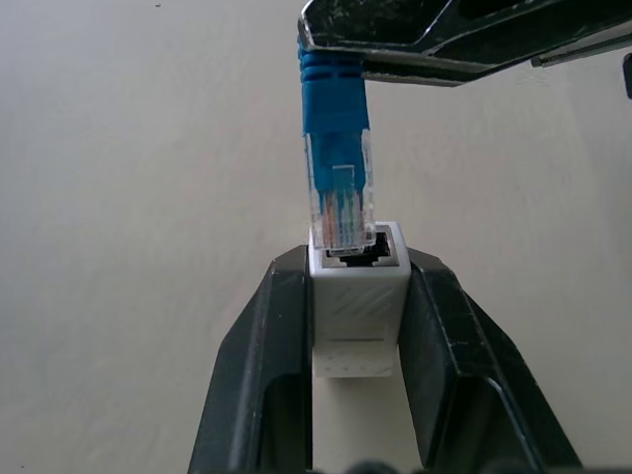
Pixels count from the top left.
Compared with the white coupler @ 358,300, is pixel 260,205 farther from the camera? yes
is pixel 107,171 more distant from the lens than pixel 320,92 yes
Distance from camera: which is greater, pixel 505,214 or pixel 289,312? Ranking pixel 505,214 and pixel 289,312 by depth, the farther comes out as pixel 505,214.
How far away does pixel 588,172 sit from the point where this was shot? The distance from the camera to pixel 588,172 is 15.2 cm.
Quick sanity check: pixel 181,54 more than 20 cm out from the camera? no
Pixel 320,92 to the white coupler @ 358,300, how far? As the crow flies, pixel 320,92 to the white coupler @ 358,300 is 4.0 cm.
